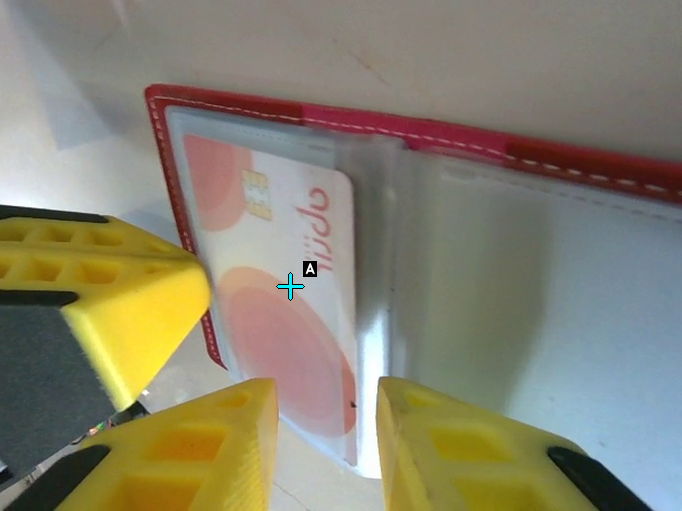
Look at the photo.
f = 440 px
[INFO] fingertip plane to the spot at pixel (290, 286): 2.1 cm
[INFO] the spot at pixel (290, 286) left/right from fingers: left by 0.9 cm
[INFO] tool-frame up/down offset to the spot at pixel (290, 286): up by 1.5 cm
